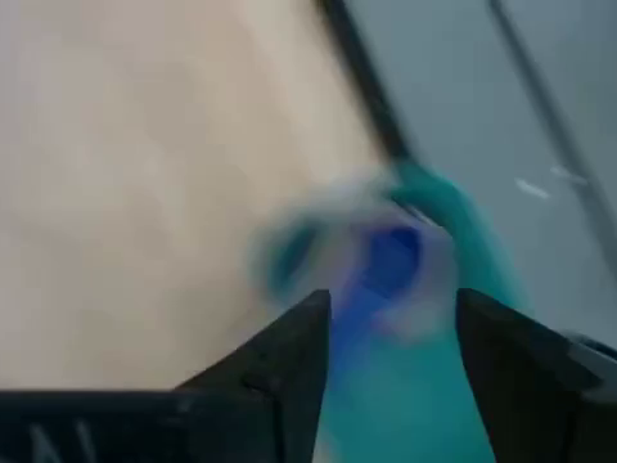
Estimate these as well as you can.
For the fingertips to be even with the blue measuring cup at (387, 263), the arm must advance 14 centimetres.
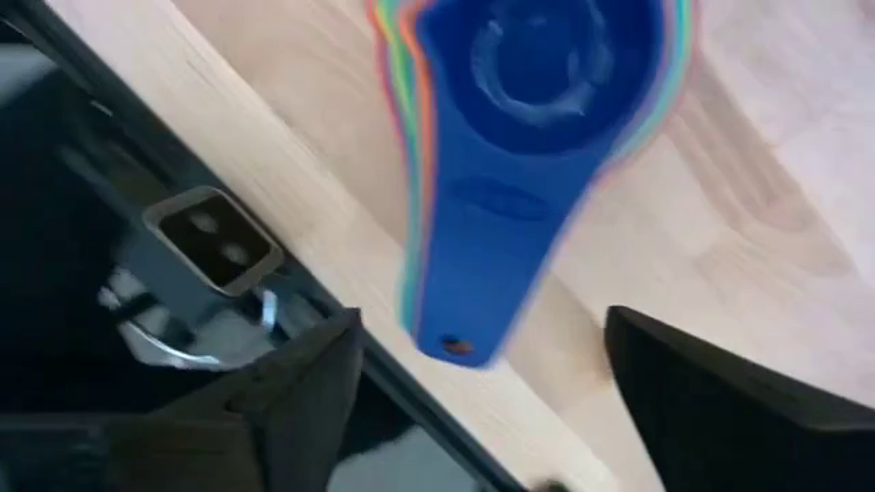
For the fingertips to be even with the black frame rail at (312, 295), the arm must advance 11 centimetres.
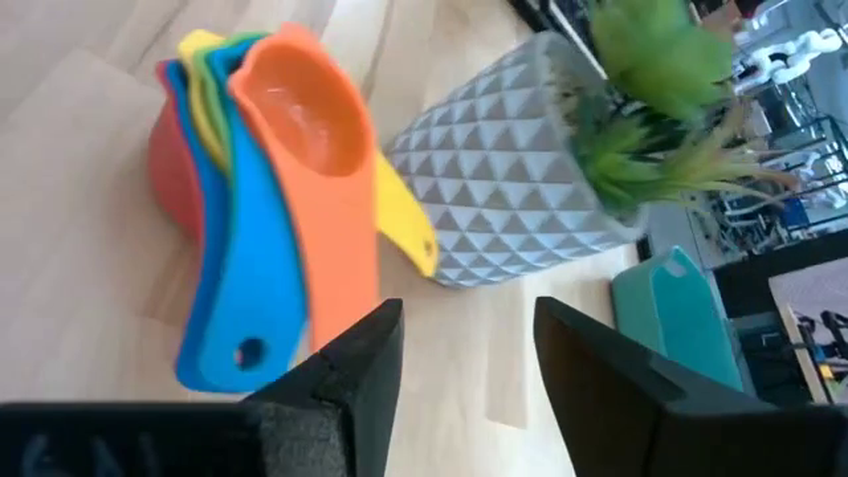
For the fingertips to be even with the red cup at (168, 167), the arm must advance 7 centimetres.
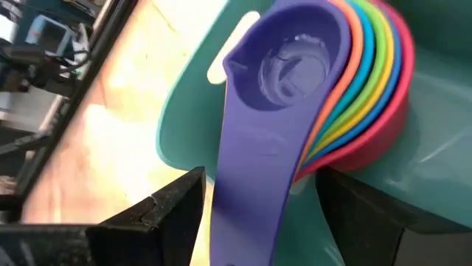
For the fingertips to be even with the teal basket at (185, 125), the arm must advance 4 centimetres.
